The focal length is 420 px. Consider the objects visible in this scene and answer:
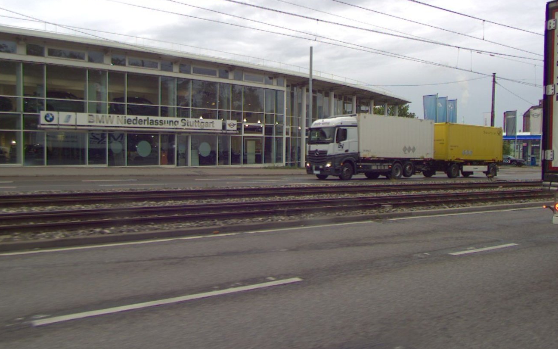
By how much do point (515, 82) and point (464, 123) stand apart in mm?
28502

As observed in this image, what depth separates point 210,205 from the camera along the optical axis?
35.1ft

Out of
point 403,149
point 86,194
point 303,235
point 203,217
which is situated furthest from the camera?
point 403,149

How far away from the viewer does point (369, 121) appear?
27.1 m

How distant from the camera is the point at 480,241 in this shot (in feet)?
26.1

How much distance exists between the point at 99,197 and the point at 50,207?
254cm

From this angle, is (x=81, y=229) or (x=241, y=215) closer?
(x=81, y=229)

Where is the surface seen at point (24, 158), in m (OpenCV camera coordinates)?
(-15.68, -0.94, 24.84)

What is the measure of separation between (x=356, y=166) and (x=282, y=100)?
589 inches

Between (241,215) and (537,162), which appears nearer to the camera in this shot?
(537,162)

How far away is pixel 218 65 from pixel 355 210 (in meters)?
26.0

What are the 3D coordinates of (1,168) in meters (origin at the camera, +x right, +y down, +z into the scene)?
(-14.61, -0.30, 21.17)

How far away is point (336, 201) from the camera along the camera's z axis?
11.8 meters

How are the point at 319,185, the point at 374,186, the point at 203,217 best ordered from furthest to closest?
the point at 374,186 → the point at 319,185 → the point at 203,217

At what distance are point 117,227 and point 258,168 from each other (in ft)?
75.8

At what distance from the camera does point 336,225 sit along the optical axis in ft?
30.0

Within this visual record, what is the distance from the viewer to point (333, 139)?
85.0 feet

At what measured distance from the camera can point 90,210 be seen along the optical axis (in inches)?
353

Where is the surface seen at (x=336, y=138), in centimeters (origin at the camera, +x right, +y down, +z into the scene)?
(345, -210, 2608)

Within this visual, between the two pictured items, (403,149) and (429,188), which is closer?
(429,188)

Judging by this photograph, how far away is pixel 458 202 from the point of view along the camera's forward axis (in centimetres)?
1338

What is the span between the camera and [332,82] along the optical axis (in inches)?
1823

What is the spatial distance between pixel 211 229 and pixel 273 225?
4.53ft
